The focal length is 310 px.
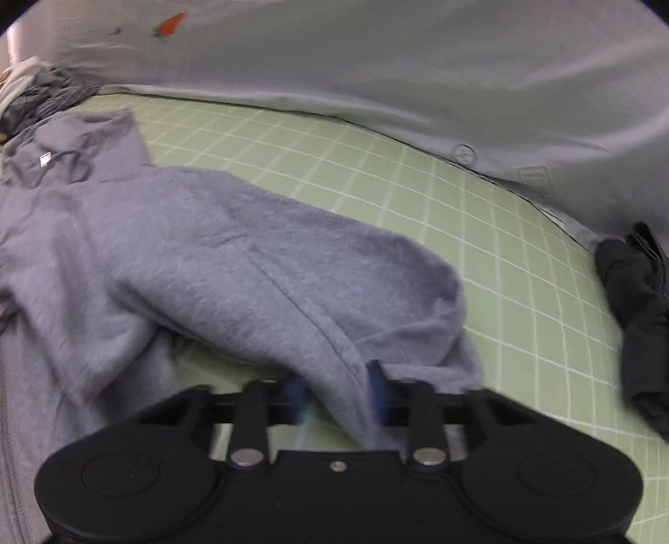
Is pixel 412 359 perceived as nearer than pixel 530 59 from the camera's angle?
Yes

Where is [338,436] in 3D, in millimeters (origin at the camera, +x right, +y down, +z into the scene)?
(-2, 67, 133)

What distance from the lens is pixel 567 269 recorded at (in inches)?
11.08

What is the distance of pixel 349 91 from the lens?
322 millimetres

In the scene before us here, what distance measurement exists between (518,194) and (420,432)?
37.6cm

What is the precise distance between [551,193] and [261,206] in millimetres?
339

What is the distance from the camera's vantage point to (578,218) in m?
0.315

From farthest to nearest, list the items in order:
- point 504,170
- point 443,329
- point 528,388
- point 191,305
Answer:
point 504,170 > point 528,388 > point 443,329 > point 191,305

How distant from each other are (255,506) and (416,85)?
0.378m

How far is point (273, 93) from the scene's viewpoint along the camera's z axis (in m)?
0.332

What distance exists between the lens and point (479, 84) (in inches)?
10.20

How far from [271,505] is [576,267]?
0.383 m

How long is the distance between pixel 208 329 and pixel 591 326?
330mm

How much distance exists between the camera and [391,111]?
32.6 centimetres

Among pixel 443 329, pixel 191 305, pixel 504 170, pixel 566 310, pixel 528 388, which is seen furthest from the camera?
pixel 504 170

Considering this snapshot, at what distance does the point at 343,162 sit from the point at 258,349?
0.228 m

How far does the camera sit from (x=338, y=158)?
0.297 meters

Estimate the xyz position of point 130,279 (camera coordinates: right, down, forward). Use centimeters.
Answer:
(-9.3, -0.5, 11.5)

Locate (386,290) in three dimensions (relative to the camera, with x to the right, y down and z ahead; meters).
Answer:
(0.024, 0.000, 0.166)

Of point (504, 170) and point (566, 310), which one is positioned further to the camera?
point (504, 170)

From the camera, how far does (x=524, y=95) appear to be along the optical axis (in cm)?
24.2

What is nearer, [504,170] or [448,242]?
[448,242]

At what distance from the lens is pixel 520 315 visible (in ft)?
0.740
